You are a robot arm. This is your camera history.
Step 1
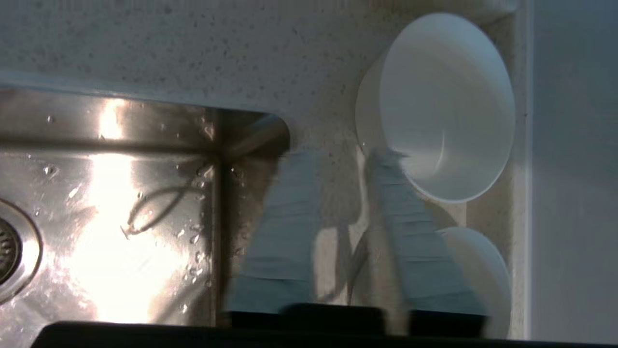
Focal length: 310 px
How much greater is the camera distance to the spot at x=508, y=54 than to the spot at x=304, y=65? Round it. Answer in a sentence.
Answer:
In this image, the spot at x=508, y=54 is behind the spot at x=304, y=65 by roughly 0.03 m.
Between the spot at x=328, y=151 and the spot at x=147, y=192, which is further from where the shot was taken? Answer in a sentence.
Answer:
Given the spot at x=147, y=192 and the spot at x=328, y=151, the farther one from the lens is the spot at x=147, y=192.
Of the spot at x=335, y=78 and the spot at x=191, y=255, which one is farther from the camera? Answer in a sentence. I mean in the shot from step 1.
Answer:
Of the spot at x=191, y=255 and the spot at x=335, y=78, the one sitting further away is the spot at x=191, y=255.
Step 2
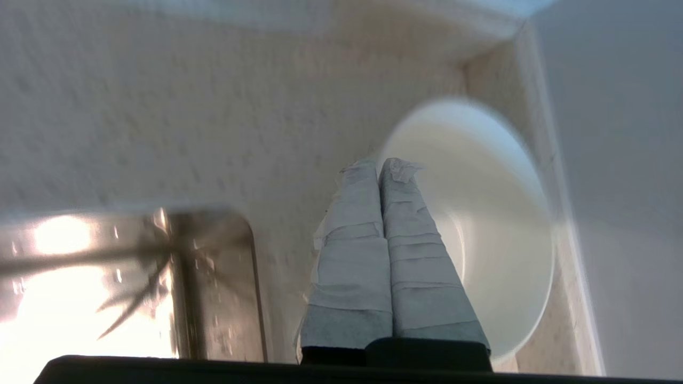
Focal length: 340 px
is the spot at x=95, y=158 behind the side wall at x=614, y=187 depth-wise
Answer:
no
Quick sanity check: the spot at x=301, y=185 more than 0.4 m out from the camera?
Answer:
no
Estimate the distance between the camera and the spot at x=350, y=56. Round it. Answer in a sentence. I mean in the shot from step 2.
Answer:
The distance from the camera to the spot at x=350, y=56 is 0.22 m.
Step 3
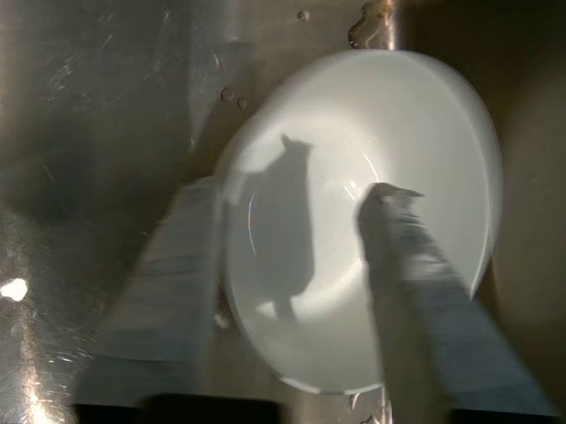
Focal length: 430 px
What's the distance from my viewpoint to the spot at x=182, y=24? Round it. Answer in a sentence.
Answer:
The distance from the camera to the spot at x=182, y=24 is 0.19 m.
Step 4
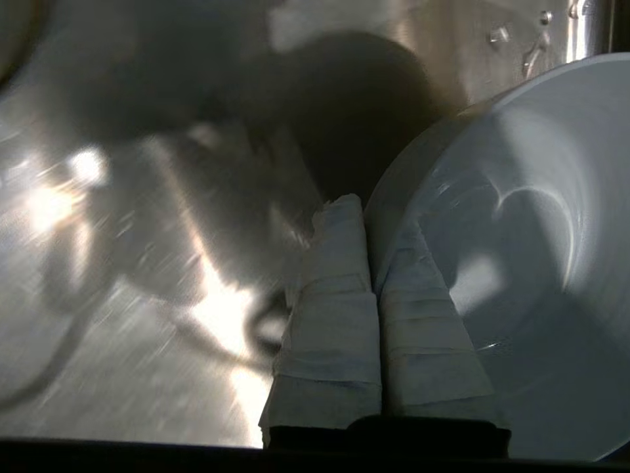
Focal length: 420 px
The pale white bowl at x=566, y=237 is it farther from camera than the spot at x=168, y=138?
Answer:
no
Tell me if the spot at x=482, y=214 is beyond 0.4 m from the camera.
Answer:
no
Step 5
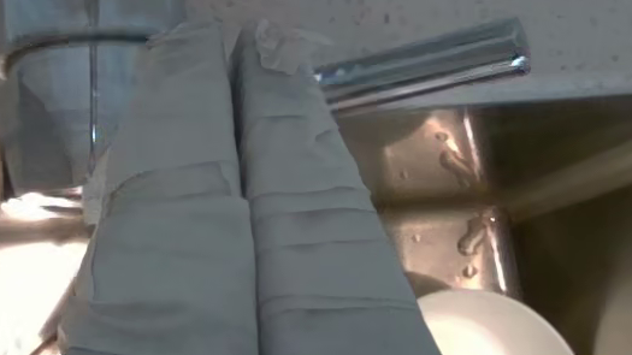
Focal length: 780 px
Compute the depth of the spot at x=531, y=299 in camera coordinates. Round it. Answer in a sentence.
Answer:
From the viewpoint of this photo, the spot at x=531, y=299 is 0.50 m away.
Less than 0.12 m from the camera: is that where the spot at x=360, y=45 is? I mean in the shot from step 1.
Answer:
no
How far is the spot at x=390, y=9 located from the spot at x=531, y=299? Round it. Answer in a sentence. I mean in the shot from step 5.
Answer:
In the real scene, the spot at x=390, y=9 and the spot at x=531, y=299 are separated by 0.28 m, point to point.
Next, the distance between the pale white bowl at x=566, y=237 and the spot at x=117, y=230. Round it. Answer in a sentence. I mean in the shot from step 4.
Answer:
distance from the pale white bowl at x=566, y=237 to the spot at x=117, y=230 is roughly 0.19 m
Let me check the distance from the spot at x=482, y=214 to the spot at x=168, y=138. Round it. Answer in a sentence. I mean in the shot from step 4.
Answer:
The Euclidean distance from the spot at x=482, y=214 to the spot at x=168, y=138 measures 0.14 m.
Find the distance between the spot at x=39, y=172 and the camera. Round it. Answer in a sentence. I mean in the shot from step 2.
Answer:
Looking through the camera, the spot at x=39, y=172 is about 0.13 m away.
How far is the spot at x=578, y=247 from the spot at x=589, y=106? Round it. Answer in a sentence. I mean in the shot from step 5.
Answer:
The spot at x=589, y=106 lies at a distance from the spot at x=578, y=247 of about 0.16 m.
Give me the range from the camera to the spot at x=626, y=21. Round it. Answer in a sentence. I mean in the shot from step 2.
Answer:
The spot at x=626, y=21 lies at roughly 0.19 m from the camera.
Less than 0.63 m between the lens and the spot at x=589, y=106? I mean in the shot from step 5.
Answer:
yes
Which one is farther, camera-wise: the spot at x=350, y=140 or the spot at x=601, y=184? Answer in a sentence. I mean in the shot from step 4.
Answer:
Between the spot at x=350, y=140 and the spot at x=601, y=184, the object deeper in the scene is the spot at x=350, y=140.
